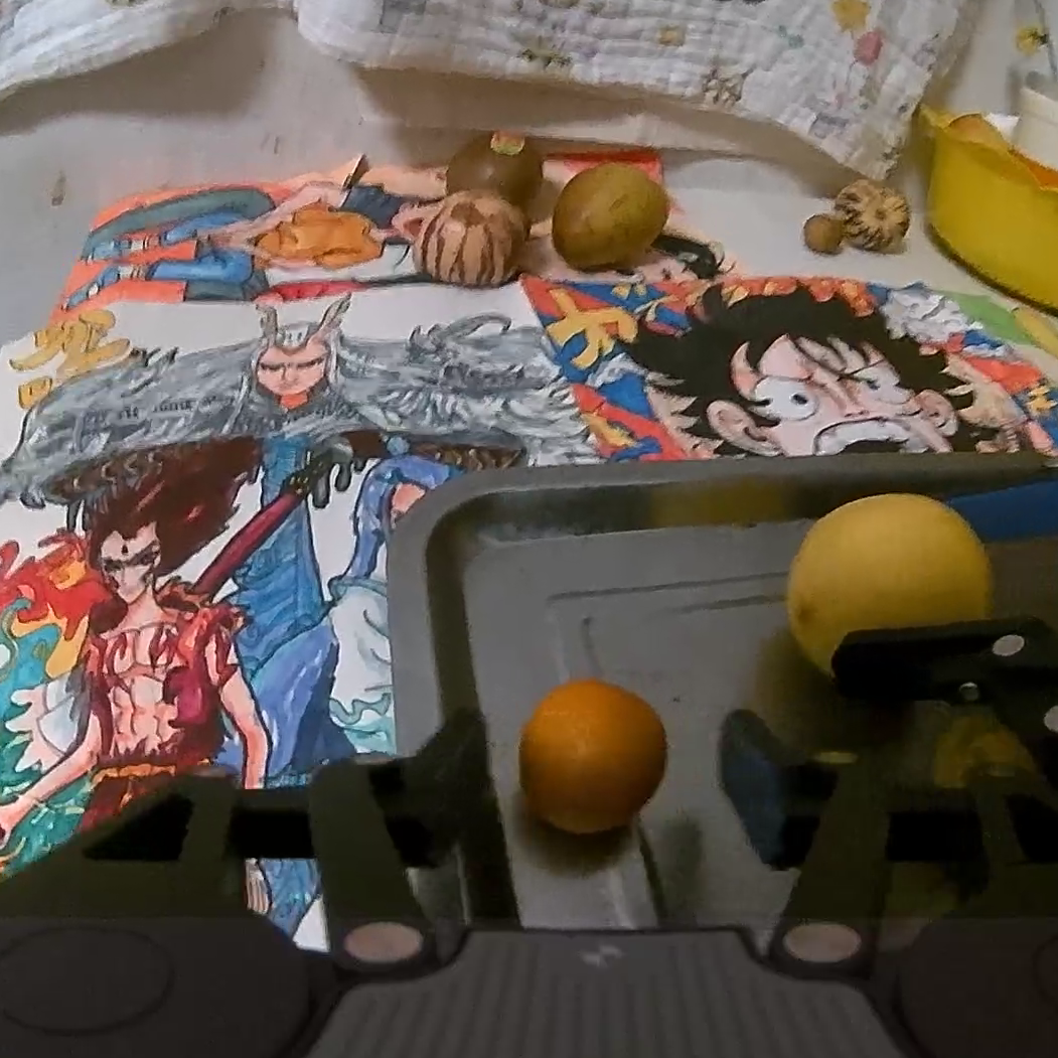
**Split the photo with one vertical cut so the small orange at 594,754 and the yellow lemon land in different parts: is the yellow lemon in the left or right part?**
right

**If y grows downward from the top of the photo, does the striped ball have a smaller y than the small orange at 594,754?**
yes

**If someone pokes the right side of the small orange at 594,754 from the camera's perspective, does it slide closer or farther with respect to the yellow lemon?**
farther

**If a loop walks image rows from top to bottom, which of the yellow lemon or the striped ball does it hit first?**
the striped ball

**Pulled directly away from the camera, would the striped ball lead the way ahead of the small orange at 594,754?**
yes

